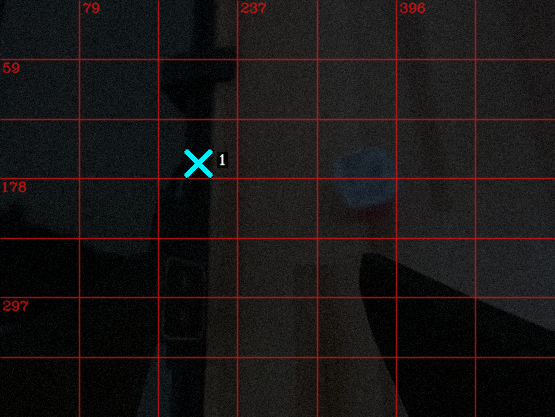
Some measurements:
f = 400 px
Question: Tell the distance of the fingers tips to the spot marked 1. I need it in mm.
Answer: ~185mm

